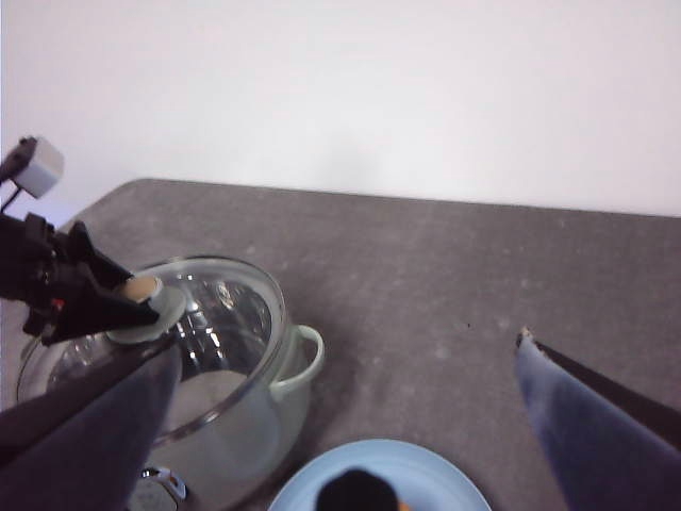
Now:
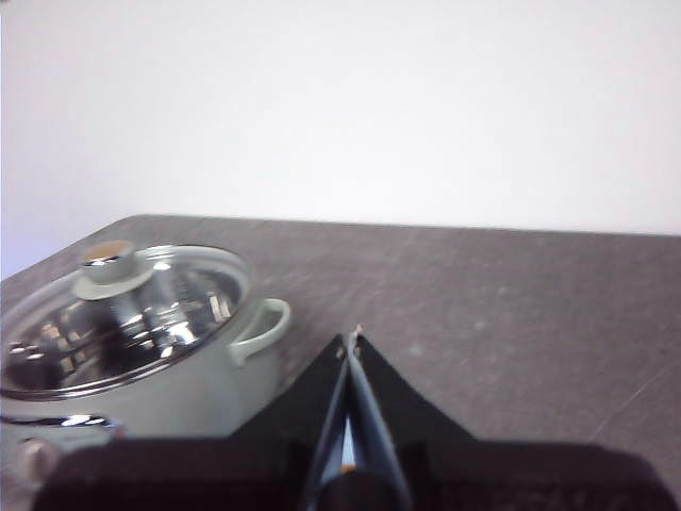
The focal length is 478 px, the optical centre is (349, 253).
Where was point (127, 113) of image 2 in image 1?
[120, 74]
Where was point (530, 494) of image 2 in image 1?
on the gripper
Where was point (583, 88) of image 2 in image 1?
[620, 66]
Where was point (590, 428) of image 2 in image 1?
hidden
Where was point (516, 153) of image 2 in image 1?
[542, 130]
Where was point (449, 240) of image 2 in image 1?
[468, 218]
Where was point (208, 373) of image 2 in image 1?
[250, 415]
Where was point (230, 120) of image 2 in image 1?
[234, 85]
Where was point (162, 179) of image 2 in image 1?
[163, 144]
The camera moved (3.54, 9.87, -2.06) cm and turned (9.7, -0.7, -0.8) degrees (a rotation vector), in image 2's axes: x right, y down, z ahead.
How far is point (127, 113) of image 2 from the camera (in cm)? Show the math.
Same point in image 1: (120, 74)
Lens distortion: small
Corrected for the turn = (120, 74) rotated by (-9.7, 0.7, 0.8) degrees = (139, 159)
Disparity in y = 159 - 113 = 46 px
Pixels from centre = 159 - 253 = -94 px
Depth = (focal length × move down - pixels from centre × move ahead) / disparity = (478 × 9.87 - (-94) × (-2.06)) / 46 = (4717.86 - 193.64) / 46 = 4524.22 / 46 = 98.4 cm
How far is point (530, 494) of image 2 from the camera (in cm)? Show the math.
Same point in image 1: it moves with the camera, so can't triangulate
Depth by eye ≈ 5.3 cm
